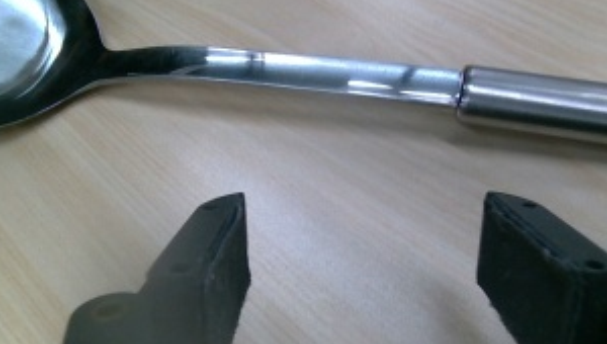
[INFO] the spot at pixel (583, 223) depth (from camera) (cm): 13.0
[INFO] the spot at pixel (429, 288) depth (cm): 12.5
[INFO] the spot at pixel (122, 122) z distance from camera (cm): 17.5
